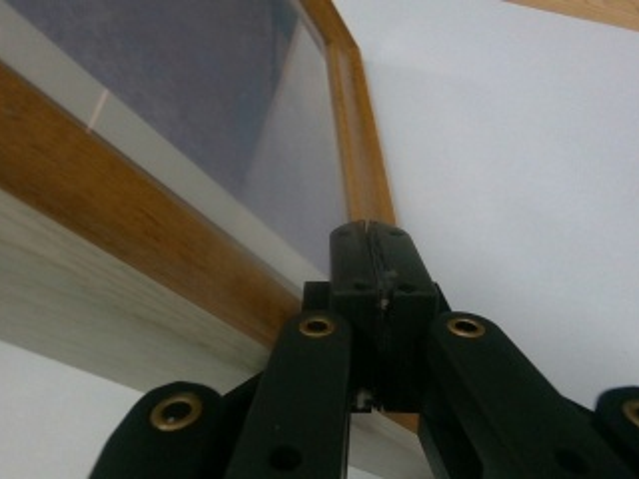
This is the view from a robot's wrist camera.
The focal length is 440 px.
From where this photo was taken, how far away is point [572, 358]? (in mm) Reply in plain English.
148 mm.
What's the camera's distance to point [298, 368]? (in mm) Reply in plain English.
Close to 63 mm.
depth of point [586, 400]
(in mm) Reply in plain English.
139 mm.
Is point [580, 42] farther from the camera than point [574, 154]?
yes
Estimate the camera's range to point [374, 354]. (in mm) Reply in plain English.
About 81 mm from the camera.
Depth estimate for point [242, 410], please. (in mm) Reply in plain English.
65 mm from the camera.
